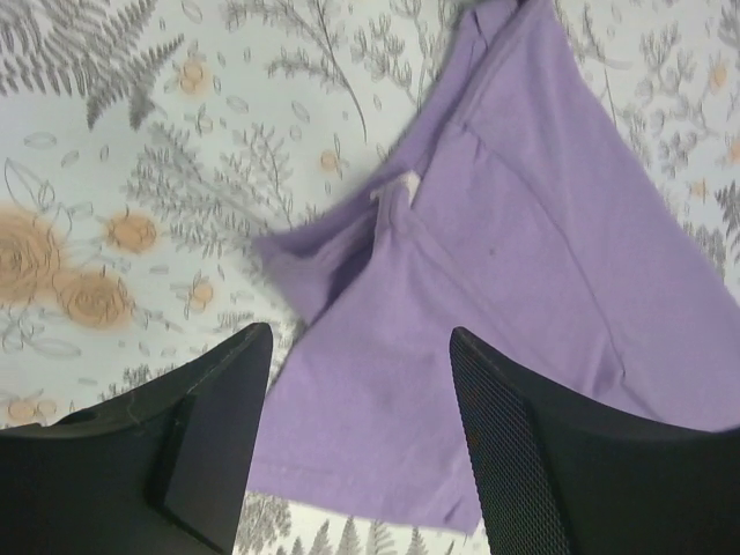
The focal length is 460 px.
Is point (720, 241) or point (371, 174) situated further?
point (720, 241)

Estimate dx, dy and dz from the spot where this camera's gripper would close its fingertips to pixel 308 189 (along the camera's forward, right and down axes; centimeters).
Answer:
(9.6, -2.7, -6.8)

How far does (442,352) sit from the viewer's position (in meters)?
0.293

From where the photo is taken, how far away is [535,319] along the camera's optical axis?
12.23 inches

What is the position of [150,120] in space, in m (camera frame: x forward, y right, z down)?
(0.216, -0.101, -0.077)

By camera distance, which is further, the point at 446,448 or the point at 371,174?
the point at 446,448

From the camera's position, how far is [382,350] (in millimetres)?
279

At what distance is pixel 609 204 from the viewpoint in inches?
12.19

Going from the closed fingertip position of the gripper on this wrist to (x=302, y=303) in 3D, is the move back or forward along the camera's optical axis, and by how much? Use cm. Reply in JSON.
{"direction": "forward", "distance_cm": 10.8}

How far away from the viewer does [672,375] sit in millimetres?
365

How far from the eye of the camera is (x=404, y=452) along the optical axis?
30.0 cm

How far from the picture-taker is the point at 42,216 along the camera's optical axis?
21.1 cm

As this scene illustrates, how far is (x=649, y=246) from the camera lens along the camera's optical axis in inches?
12.93

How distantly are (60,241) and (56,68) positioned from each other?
78mm

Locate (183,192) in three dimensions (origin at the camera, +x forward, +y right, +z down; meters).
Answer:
(0.227, -0.089, -0.045)

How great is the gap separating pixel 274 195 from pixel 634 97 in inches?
9.70

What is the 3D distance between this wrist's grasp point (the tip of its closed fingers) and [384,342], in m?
0.132

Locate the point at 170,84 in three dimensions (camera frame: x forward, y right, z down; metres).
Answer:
(0.216, -0.091, -0.094)

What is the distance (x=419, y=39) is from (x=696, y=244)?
26.6cm

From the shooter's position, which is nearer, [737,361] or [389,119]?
[389,119]

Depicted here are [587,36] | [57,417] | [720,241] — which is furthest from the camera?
[720,241]

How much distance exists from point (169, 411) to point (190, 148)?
178 millimetres

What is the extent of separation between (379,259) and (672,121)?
0.763 feet

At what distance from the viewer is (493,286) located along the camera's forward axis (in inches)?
11.59

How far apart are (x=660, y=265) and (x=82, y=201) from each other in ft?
1.241

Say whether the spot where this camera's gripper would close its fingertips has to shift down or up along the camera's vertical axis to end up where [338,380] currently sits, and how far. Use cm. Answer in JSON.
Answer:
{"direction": "down", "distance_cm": 4.2}

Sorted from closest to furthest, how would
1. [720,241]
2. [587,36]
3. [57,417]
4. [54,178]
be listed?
[54,178], [57,417], [587,36], [720,241]
